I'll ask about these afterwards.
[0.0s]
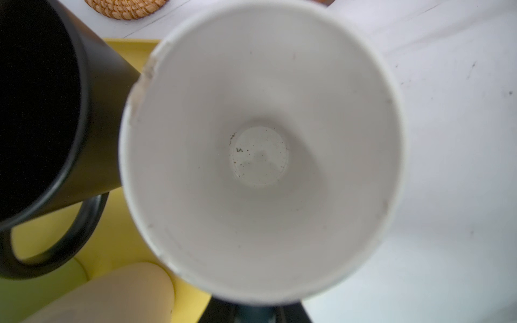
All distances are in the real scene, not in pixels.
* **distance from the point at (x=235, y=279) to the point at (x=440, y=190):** 8 inches
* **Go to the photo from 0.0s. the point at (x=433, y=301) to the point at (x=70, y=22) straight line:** 11 inches
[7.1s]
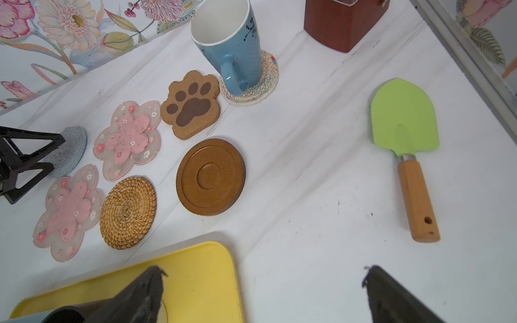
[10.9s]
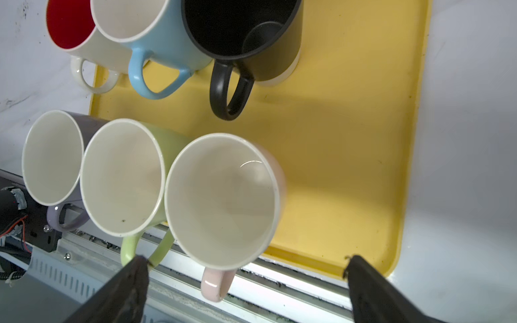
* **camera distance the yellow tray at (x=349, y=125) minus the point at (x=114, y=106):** -3 inches
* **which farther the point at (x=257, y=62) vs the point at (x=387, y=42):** The point at (x=387, y=42)
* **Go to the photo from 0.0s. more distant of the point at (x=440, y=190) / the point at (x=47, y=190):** The point at (x=440, y=190)
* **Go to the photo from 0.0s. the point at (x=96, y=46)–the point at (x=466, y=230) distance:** 11 inches
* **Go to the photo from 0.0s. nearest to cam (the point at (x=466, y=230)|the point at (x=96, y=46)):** The point at (x=96, y=46)
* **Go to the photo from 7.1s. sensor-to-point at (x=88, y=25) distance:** 18 inches
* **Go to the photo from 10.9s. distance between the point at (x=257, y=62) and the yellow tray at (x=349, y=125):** 5 inches
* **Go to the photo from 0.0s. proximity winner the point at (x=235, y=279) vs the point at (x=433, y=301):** The point at (x=235, y=279)
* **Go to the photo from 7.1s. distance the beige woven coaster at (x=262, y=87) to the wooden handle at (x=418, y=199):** 10 inches
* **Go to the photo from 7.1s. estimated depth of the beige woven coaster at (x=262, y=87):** 13 inches
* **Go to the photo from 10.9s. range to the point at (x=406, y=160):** 8 inches
